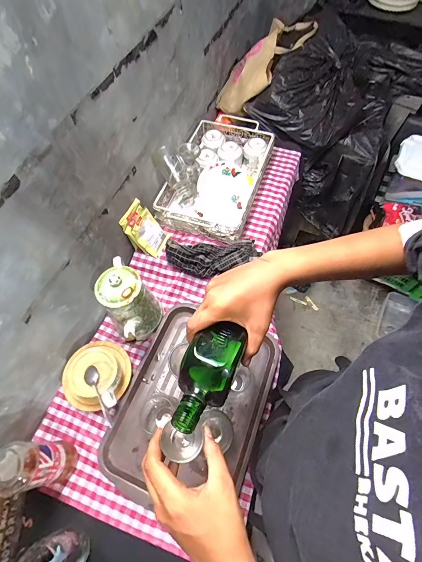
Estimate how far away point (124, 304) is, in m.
0.62
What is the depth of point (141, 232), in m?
0.79
